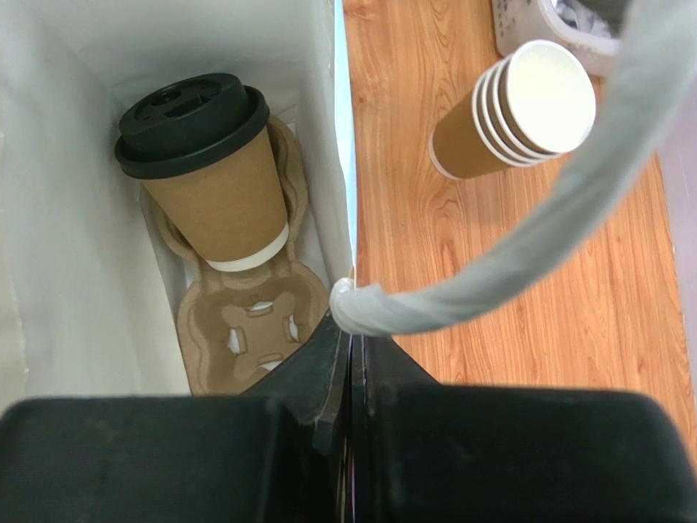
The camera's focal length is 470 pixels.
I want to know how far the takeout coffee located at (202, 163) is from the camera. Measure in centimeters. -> Roughly 23.7 cm
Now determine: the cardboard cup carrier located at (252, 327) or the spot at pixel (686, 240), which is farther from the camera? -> The spot at pixel (686, 240)
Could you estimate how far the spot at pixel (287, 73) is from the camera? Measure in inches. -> Roughly 11.3 in
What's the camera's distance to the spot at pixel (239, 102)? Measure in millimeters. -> Roughly 243 mm
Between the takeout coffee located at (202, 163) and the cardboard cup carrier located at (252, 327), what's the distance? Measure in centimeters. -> Roughly 12.3 cm
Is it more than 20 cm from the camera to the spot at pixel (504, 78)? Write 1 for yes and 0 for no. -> 1
